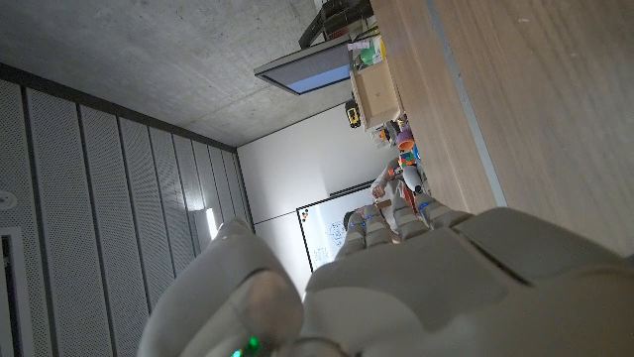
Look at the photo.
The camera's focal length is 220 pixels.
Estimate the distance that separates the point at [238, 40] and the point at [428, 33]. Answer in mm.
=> 1280 millimetres.
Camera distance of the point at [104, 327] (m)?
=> 1.080 metres.
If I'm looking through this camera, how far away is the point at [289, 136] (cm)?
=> 242.1 centimetres.
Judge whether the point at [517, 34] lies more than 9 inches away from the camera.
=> Nope.
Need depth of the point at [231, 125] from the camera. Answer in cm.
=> 211.8 centimetres.
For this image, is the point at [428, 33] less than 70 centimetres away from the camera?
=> Yep.
